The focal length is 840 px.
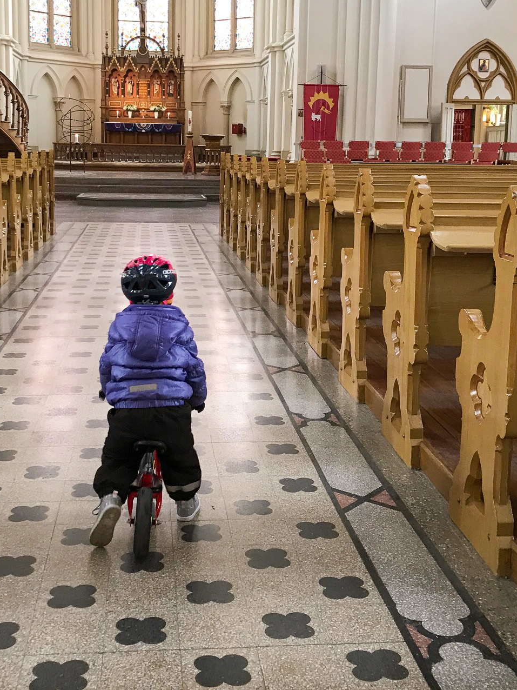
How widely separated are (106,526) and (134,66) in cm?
2340

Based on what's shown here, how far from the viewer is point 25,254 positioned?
9033mm

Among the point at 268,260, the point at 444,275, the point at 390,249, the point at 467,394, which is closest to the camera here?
the point at 467,394

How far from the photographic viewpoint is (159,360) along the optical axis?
285 cm

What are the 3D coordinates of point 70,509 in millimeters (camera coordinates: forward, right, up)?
(3114, -695, -605)

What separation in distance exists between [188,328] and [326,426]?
1322 mm

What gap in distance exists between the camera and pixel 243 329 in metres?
6.00

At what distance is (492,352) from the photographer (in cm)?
272

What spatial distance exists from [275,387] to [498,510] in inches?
81.3

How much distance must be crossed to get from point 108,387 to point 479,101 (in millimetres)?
16834

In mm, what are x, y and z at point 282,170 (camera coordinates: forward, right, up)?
(6827, 197, 1438)

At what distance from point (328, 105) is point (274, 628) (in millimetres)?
15468

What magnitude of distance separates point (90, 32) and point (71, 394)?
2238 centimetres

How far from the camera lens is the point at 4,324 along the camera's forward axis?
5945mm

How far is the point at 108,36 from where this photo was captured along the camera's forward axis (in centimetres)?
2461

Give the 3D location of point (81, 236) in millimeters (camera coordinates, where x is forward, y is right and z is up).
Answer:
(11276, -2429, 1483)

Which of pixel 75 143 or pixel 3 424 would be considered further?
pixel 75 143

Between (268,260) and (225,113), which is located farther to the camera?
(225,113)

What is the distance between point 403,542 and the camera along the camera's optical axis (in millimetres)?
2949

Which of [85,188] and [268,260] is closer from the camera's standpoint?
[268,260]

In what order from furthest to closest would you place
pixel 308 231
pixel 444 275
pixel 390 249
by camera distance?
pixel 308 231 > pixel 390 249 > pixel 444 275

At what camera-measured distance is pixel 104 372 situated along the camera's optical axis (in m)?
2.91

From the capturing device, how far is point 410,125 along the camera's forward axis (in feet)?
57.0
